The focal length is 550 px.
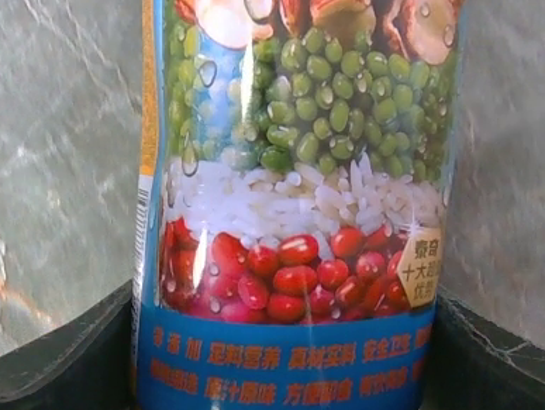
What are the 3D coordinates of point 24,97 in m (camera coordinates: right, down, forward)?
(-0.072, -0.031, 0.162)

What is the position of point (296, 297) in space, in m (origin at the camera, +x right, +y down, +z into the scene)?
(0.004, 0.015, 0.090)

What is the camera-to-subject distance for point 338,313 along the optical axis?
0.299 feet

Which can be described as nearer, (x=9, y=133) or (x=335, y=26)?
(x=335, y=26)

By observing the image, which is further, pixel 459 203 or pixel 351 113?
pixel 459 203

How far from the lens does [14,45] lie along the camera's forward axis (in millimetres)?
161

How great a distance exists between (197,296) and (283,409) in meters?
0.024

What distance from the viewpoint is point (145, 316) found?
0.338 feet

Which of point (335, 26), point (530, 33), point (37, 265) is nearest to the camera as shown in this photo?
point (335, 26)

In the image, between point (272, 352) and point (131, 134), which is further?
point (131, 134)

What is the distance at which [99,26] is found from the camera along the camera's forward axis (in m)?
0.158

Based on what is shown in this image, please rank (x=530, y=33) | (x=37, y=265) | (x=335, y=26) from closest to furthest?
1. (x=335, y=26)
2. (x=530, y=33)
3. (x=37, y=265)

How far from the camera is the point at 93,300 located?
6.44 inches

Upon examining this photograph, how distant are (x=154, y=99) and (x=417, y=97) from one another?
4.7 cm

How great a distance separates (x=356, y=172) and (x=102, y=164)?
94mm

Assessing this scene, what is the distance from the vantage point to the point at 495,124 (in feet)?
0.480

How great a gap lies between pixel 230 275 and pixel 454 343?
46 mm

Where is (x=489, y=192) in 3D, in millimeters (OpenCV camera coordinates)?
(59, -3, 148)

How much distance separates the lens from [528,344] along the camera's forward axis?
0.315 feet

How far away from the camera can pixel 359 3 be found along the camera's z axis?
8.9cm

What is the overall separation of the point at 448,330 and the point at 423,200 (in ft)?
0.095

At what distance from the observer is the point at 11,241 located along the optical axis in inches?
6.52

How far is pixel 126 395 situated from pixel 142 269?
0.096 feet
